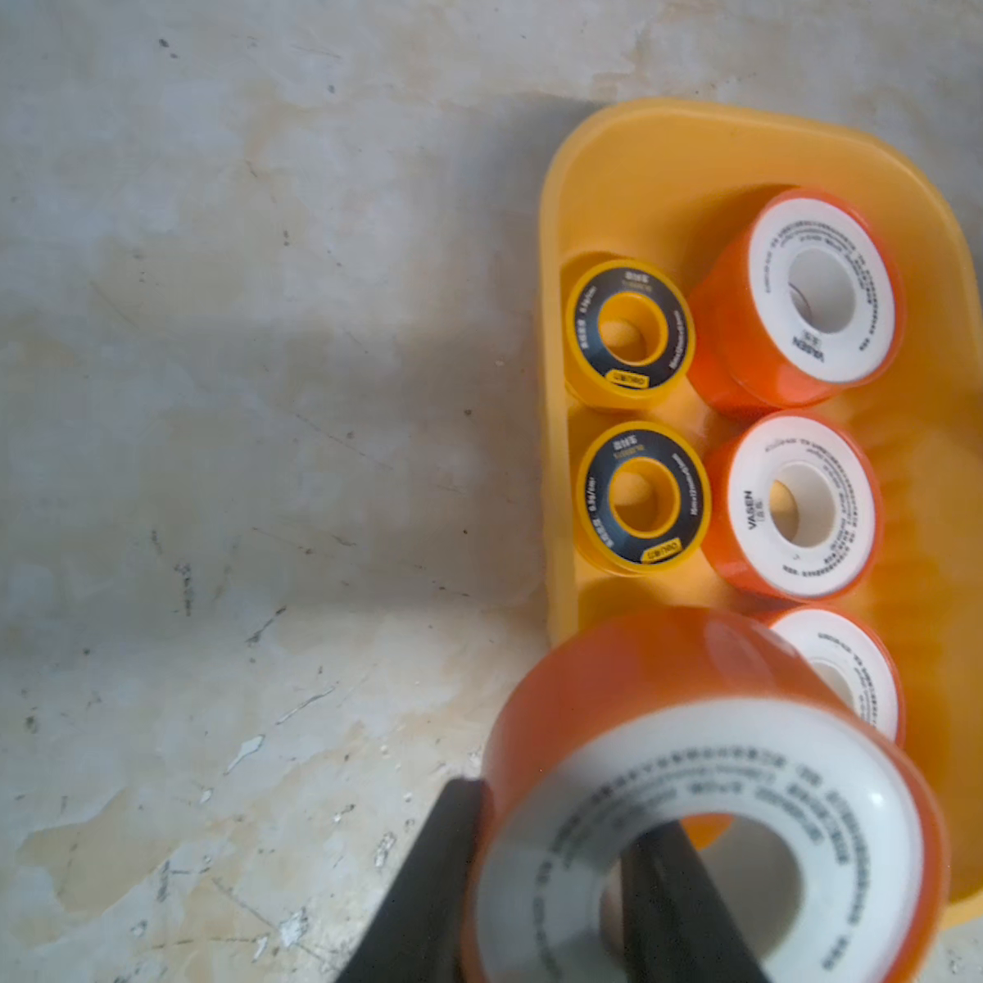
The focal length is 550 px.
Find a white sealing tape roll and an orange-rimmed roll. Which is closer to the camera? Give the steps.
White sealing tape roll: at (839, 646), depth: about 20.9 cm
Orange-rimmed roll: at (669, 718), depth: about 6.9 cm
Compare the depths: 6.9 < 20.9
Closer: orange-rimmed roll
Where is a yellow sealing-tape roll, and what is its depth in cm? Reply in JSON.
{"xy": [631, 325], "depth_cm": 21.4}
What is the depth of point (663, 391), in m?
0.206
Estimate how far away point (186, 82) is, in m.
0.213
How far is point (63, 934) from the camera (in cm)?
16.5
